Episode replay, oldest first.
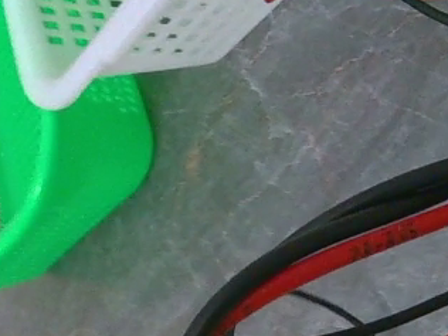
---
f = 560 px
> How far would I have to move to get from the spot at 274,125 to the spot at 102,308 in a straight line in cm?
19.0
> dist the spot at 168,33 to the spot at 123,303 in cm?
19.8
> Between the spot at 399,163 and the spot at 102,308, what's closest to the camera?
spot at 399,163
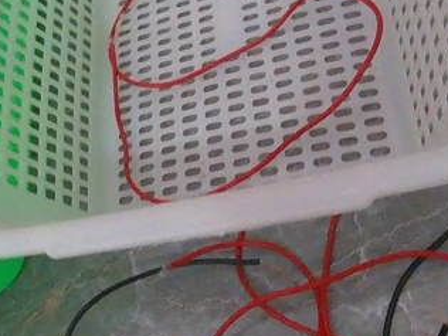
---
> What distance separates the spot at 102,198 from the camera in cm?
35.7
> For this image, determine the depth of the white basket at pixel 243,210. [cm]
22.1
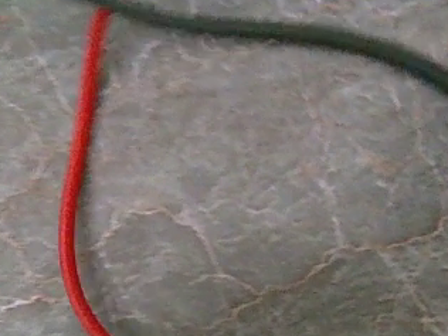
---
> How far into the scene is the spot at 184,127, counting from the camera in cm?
10.6
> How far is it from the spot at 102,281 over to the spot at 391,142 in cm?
6.2
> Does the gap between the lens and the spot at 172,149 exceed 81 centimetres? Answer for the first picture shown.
Nope.
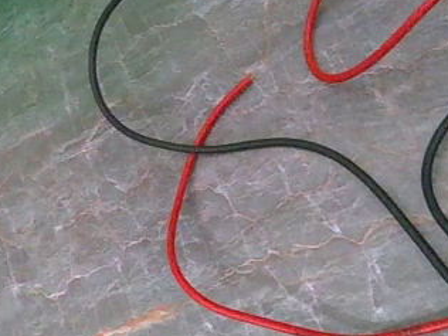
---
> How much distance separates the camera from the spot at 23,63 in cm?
28.5
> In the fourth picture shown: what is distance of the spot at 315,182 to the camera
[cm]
20.6
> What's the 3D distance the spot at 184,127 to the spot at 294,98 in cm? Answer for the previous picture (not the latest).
2.1
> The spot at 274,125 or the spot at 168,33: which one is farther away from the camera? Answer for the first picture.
spot at 274,125
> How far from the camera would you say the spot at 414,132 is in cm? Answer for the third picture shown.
9.1
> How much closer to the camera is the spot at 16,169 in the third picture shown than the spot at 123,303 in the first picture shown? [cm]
24.9
